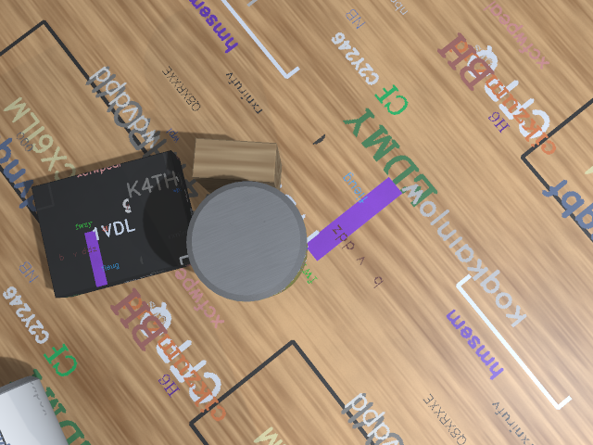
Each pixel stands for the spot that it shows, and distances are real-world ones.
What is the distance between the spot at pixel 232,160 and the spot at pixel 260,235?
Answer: Approximately 7 cm
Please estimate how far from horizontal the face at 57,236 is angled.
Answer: Approximately 0 degrees
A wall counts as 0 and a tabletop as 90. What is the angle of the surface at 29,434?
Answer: Approximately 35 degrees
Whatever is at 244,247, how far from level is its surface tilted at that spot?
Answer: Approximately 0 degrees
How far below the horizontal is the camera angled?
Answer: Approximately 84 degrees
